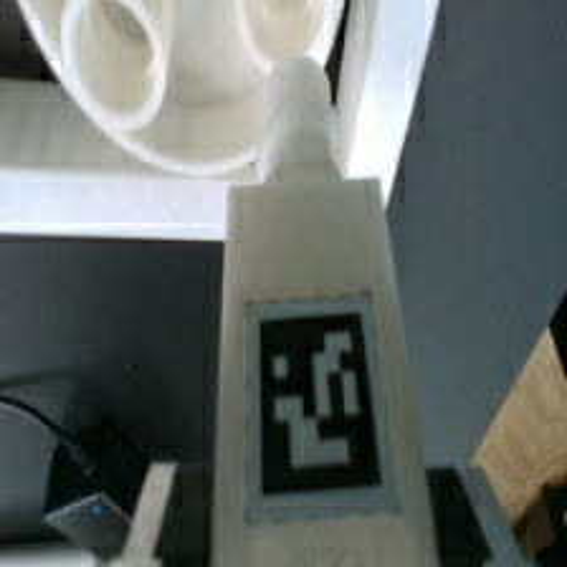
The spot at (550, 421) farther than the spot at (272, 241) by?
About 1657 mm.

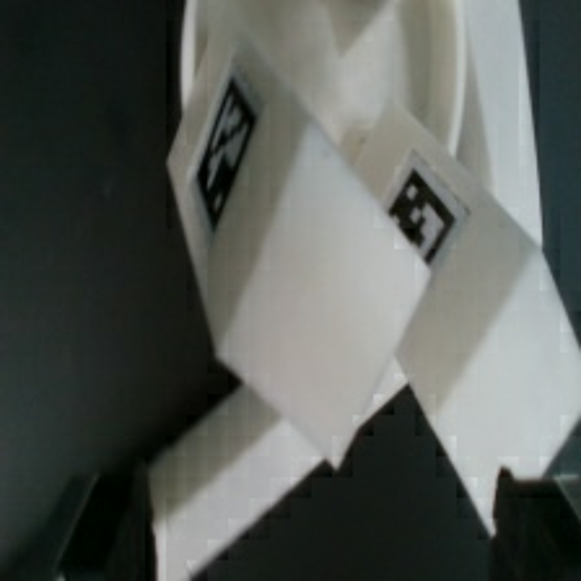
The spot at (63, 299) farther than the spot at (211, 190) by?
About 58 mm.

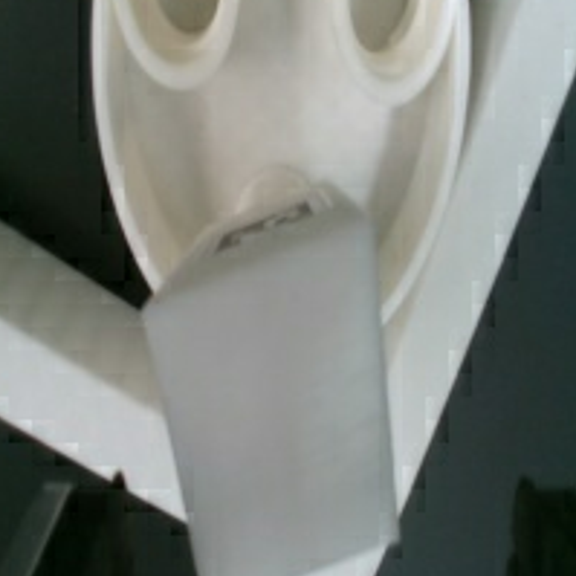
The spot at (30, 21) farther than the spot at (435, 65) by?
About 23 mm.

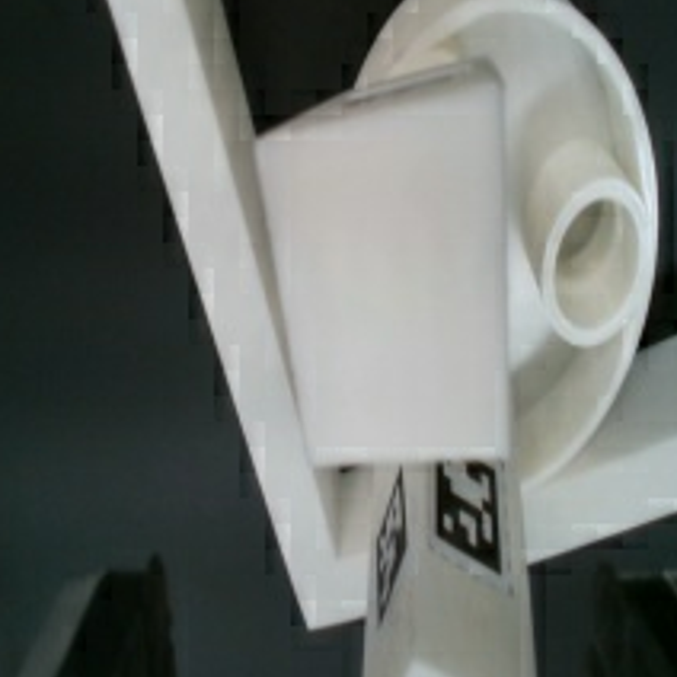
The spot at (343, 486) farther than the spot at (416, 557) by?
About 87 mm.

